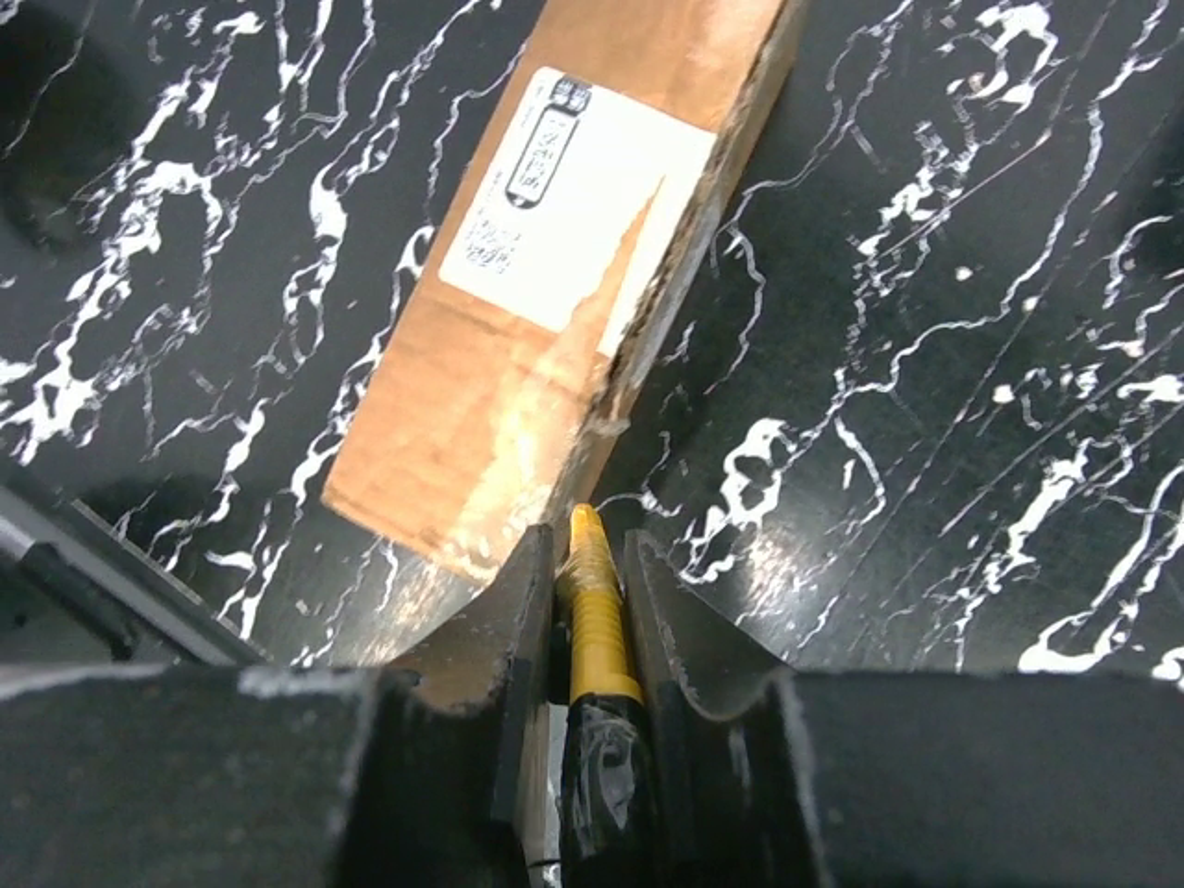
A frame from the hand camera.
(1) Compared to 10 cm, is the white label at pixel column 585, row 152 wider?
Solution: No.
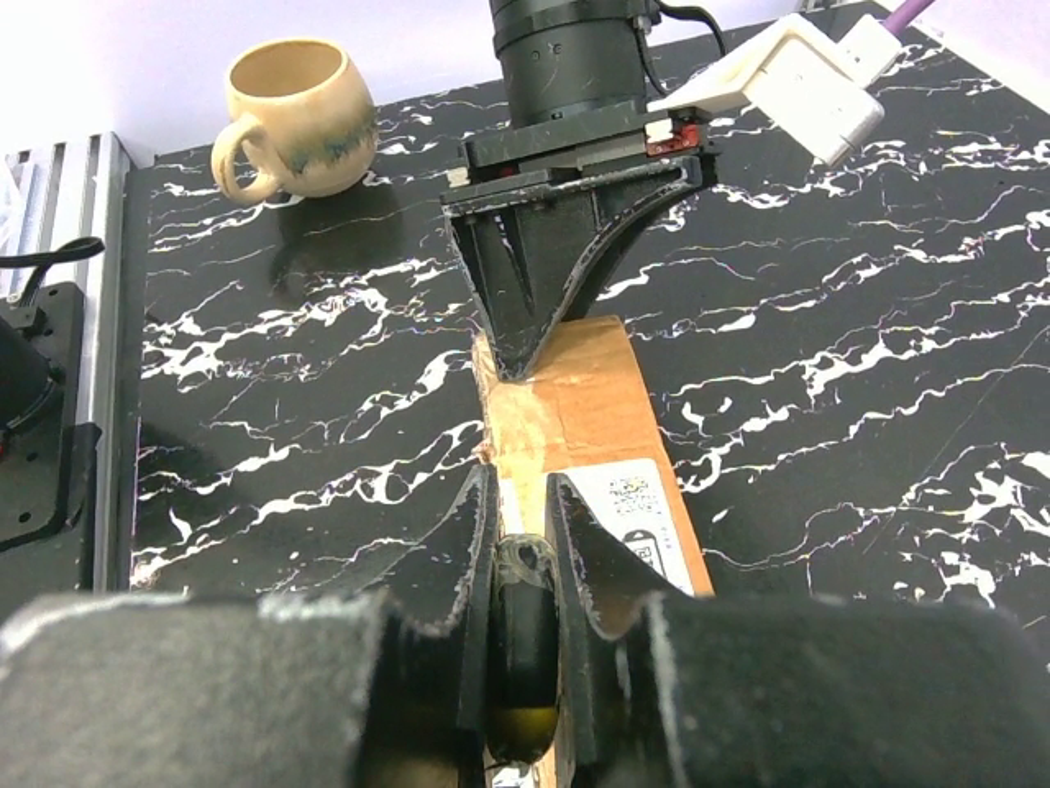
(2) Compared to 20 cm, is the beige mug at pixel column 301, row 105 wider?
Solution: No.
